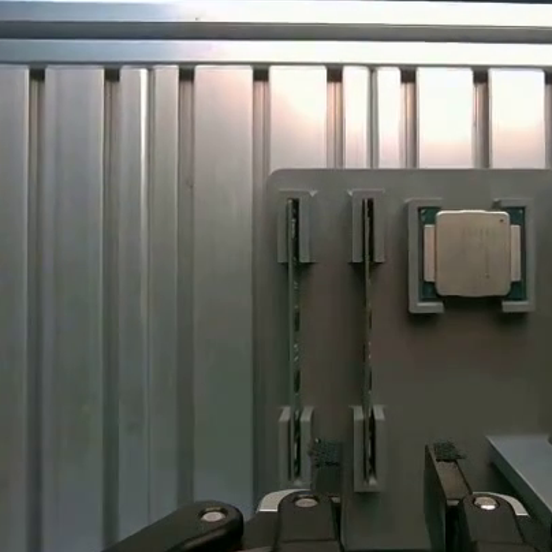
16 millimeters of clearance, enough for the square silver processor at (473,238)? (yes/no)

no

camera to the square silver processor at (473,238) distance pls
Tell me briefly.

About 270 millimeters from the camera.

